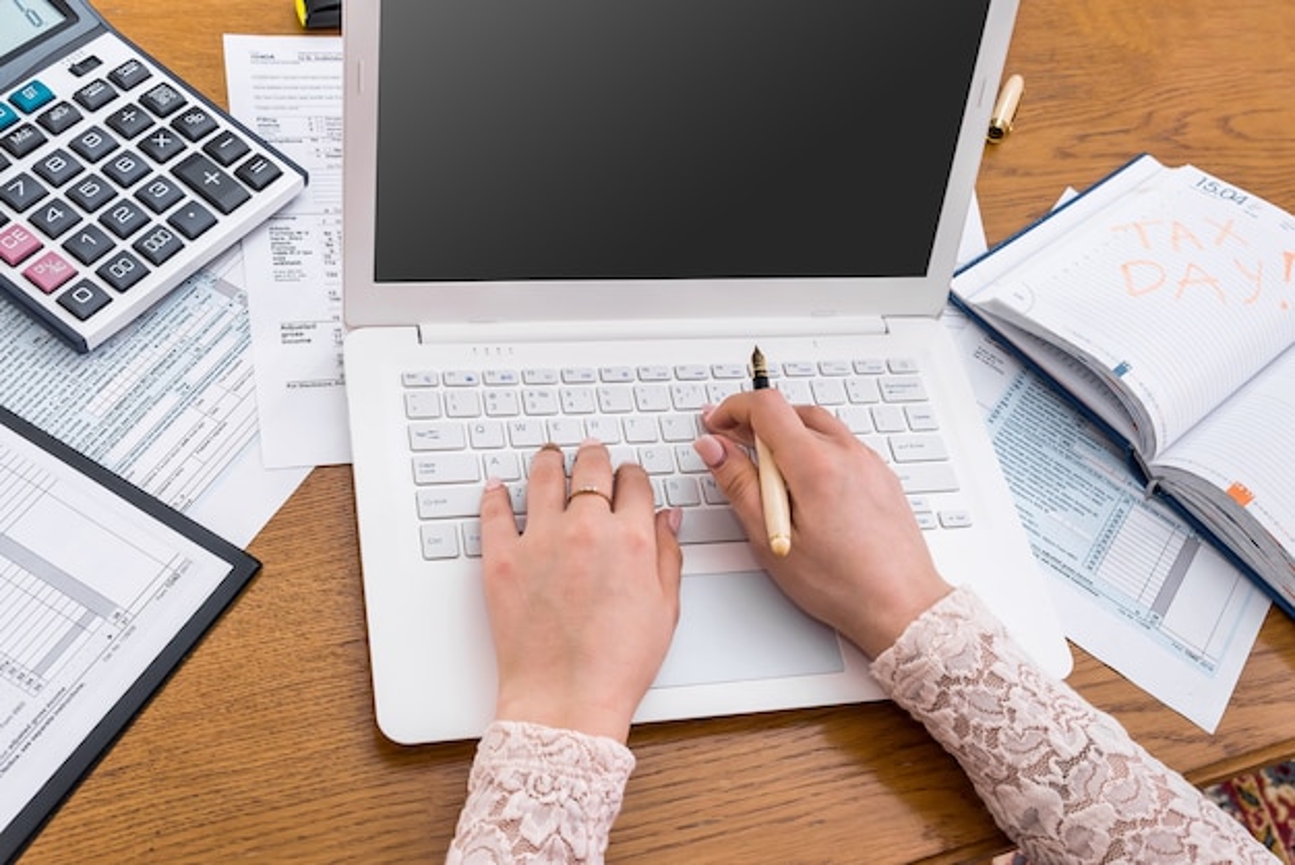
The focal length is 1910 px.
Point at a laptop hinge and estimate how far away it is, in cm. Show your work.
Location: (650, 327)
Edges: (418, 332), (886, 323)
Size in the image = sqrt((886 - 418)^2 + (332 - 323)^2) = 468 px
Real size: about 25.2 cm
Depth = focal length * real size / size in the image = 1910 * 25.2 / 468 = 102.8 cm
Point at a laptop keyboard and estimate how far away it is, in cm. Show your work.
Location: (646, 433)
Edges: (410, 441), (936, 425)
Size in the image = sqrt((936 - 410)^2 + (441 - 425)^2) = 526 px
Real size: about 27.3 cm
Depth = focal length * real size / size in the image = 1910 * 27.3 / 526 = 99.1 cm
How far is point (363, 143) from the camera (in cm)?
92.6
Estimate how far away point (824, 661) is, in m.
0.942
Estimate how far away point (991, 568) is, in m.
0.994
